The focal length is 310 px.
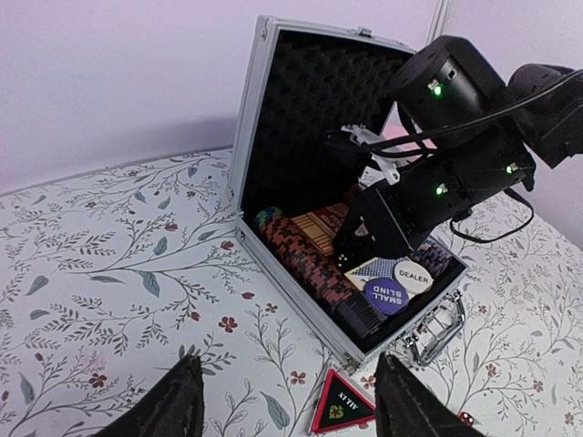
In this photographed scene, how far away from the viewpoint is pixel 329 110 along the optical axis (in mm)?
332

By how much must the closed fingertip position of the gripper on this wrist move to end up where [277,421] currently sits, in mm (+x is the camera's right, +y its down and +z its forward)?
(-9, 106, 107)

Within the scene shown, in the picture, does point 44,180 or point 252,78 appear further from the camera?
point 44,180

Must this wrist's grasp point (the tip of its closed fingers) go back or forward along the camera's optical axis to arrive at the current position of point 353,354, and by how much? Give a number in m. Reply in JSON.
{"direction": "forward", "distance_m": 0.136}

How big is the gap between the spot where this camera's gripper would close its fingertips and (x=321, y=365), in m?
0.175

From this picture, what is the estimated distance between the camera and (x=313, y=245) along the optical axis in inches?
12.24

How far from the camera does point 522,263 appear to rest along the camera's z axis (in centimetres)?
41.0

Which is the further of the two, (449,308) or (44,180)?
(44,180)

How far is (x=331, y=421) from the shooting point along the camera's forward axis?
0.663ft

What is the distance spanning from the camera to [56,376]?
0.599 feet

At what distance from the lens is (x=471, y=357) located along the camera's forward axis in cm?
26.4

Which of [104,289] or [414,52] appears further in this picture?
[414,52]

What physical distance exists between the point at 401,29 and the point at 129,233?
0.749 m

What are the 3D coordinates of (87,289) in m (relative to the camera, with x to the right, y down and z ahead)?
(-0.200, 0.076, 0.260)

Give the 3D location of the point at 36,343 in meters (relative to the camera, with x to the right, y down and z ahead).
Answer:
(-0.226, 0.116, 0.198)

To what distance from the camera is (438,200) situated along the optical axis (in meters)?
0.227

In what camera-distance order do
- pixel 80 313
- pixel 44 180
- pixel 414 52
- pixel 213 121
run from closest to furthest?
pixel 80 313
pixel 414 52
pixel 44 180
pixel 213 121

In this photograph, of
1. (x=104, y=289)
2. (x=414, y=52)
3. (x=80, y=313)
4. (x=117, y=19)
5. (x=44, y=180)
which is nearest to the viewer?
(x=80, y=313)

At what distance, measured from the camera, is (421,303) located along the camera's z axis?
0.278 meters

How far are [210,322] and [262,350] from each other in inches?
2.12

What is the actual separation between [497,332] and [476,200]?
19.8 centimetres

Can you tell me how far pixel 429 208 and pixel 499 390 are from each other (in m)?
0.211

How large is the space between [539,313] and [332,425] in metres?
0.342

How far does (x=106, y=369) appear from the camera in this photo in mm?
203

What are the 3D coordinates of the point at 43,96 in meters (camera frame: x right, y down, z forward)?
(-0.359, -0.173, 0.334)

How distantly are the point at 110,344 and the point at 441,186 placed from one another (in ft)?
0.998

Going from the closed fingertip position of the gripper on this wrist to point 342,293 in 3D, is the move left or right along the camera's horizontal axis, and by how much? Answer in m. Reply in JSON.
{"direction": "right", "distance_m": 0.046}
